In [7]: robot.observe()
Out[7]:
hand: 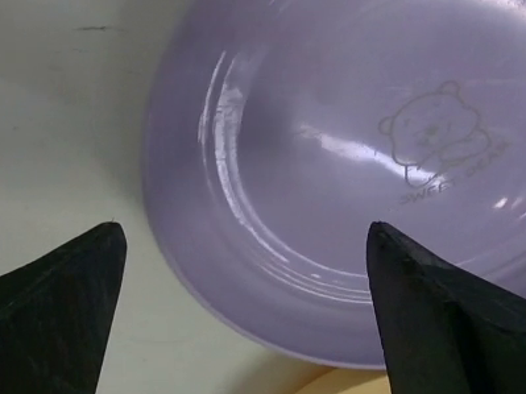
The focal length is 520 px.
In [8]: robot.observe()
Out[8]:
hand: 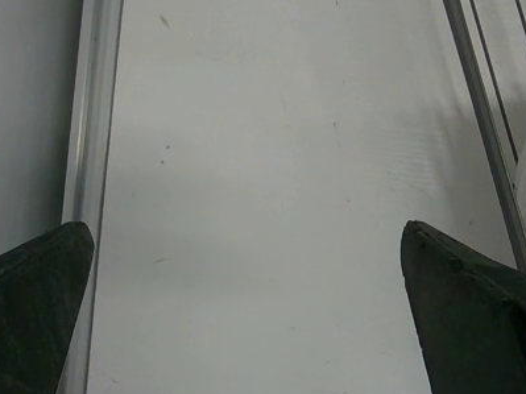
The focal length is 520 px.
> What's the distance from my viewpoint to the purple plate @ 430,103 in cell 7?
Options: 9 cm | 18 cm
18 cm
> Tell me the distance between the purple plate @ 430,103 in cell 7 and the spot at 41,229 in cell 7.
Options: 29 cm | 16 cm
16 cm
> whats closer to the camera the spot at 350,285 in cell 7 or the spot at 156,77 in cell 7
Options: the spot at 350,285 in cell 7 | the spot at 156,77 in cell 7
the spot at 156,77 in cell 7
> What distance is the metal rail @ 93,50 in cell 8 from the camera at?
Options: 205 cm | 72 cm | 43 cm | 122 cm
43 cm
